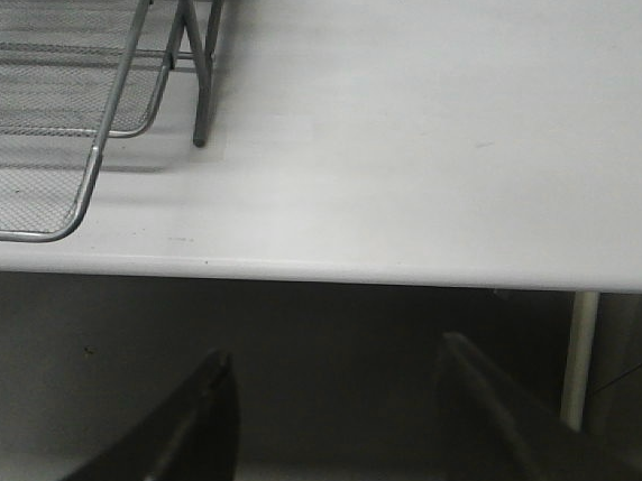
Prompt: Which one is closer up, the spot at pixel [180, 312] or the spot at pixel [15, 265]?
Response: The spot at pixel [15, 265]

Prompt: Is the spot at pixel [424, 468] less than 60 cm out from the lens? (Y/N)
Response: N

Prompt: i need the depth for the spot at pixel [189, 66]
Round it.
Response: 52 cm

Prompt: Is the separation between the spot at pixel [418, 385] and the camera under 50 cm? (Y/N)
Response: N

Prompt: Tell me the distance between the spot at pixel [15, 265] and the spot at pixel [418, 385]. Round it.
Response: 87 cm

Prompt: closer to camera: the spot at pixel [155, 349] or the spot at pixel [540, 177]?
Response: The spot at pixel [540, 177]

